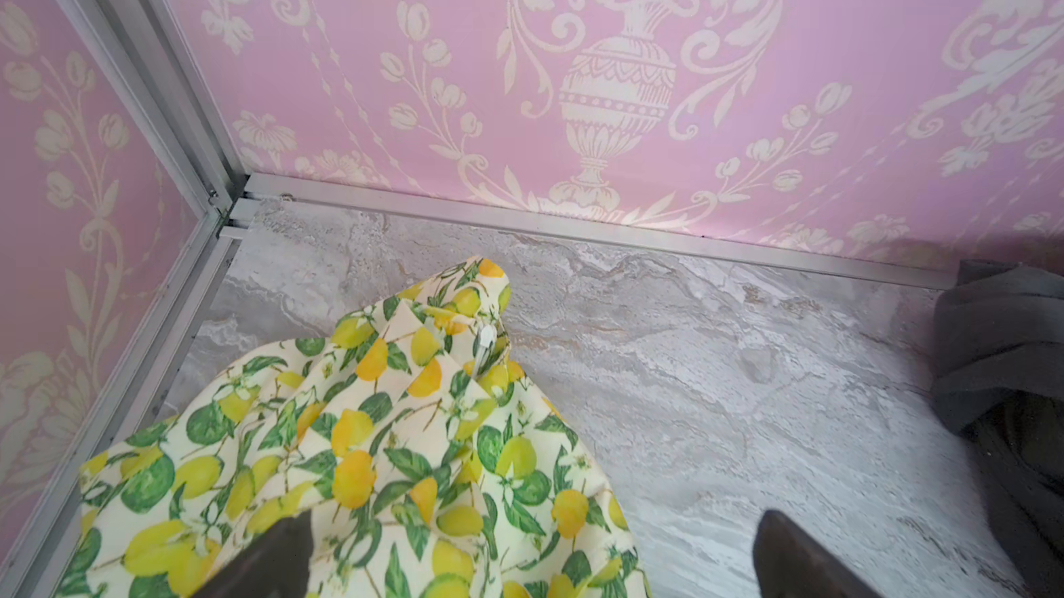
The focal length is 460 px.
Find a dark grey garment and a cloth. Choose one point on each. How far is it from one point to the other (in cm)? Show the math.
Dark grey garment: at (1027, 329), depth ≈ 29.7 cm
Cloth: at (390, 426), depth ≈ 22.5 cm
Offset across the image ≈ 39.5 cm
Depth offset = 29.7 − 22.5 = 7.2 cm
Straight-line distance = √(offset across the image² + depth offset²) = √(39.5² + 7.2²) = 40.2 cm
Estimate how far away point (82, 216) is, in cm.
29.5
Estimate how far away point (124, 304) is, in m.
0.338
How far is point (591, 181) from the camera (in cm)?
40.1
